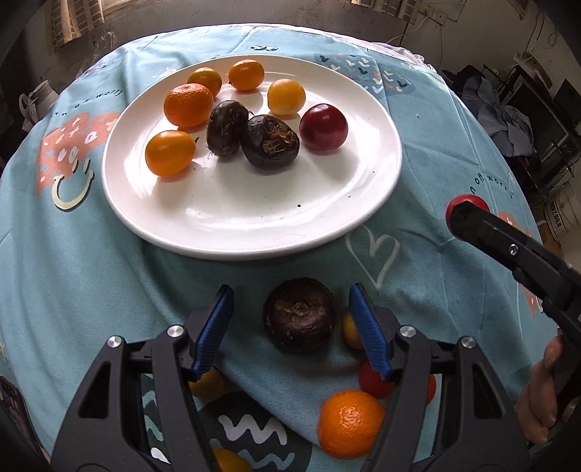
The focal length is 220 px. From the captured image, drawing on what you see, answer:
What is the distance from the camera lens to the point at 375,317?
8.5 centimetres

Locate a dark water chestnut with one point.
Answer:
(300, 314)

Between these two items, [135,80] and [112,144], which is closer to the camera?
[112,144]

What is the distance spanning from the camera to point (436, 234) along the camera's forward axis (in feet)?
0.533

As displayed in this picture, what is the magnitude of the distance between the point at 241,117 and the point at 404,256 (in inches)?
6.20

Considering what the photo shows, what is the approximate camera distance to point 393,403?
4.3 cm

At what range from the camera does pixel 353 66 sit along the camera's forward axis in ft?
0.837

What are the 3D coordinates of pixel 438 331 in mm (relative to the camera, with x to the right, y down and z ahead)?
(110, 76, 128)

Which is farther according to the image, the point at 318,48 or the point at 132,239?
the point at 318,48

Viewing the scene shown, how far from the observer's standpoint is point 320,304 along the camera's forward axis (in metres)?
0.115

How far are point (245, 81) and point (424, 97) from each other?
278 millimetres

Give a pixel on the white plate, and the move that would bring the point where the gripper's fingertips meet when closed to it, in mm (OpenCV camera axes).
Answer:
(254,225), offset (-23, -38, 11)

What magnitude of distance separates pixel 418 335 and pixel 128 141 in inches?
9.47

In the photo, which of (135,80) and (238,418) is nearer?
(238,418)

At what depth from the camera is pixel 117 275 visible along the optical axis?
4.68 inches

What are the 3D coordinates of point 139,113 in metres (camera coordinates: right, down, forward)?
(-0.149, -0.115, 0.159)

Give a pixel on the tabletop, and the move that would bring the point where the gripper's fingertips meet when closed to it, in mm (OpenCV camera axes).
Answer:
(108, 290), offset (-127, 7, -17)

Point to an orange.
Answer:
[350,423]

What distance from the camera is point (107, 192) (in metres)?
0.109

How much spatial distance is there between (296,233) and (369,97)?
0.567ft

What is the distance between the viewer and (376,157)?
0.559ft
